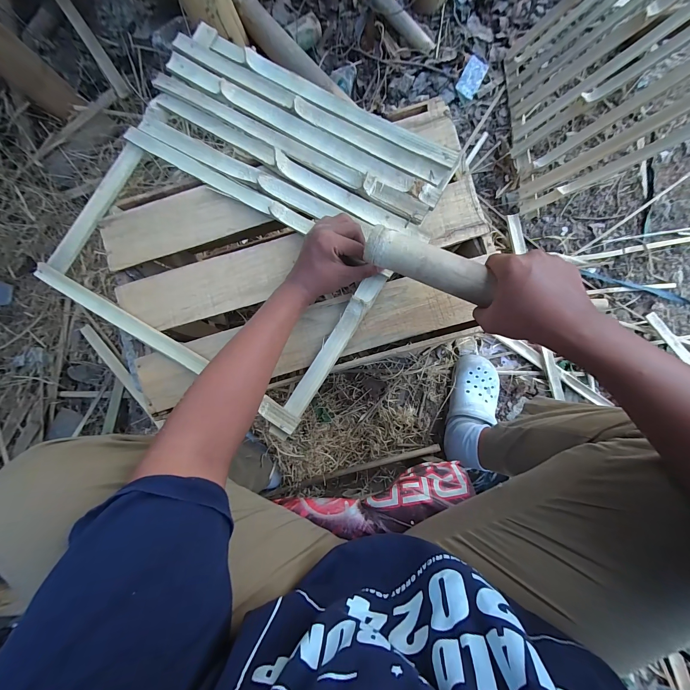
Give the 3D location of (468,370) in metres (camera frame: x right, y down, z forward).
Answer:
(0.297, 0.060, 0.701)

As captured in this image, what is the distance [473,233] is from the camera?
1.435ft

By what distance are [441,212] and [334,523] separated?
538 mm

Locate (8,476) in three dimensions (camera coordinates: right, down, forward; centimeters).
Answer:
(-34.0, 13.3, 29.4)

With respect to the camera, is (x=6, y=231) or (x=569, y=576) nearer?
(x=569, y=576)

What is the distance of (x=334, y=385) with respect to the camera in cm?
77.1

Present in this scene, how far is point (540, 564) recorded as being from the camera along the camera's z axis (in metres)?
0.322

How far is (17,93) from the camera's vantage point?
32.31 inches

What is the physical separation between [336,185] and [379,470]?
663mm

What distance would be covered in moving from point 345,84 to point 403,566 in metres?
1.060

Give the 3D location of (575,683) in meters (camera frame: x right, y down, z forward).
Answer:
(0.155, 0.227, 0.195)

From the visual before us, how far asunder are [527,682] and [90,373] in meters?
1.087

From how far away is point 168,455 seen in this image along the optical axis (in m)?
0.275

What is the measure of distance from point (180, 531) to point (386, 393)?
0.569 meters

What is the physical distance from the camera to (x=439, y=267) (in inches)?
13.35

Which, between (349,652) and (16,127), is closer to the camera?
(349,652)

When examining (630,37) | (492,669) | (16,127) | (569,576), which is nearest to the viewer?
(492,669)

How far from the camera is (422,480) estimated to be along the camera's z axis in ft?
1.763

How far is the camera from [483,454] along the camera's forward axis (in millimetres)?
585

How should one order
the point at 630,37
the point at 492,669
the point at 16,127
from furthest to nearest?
the point at 16,127 → the point at 630,37 → the point at 492,669

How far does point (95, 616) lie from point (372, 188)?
0.504m

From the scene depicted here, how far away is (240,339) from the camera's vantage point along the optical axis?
0.354 meters

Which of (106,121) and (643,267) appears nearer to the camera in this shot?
(643,267)
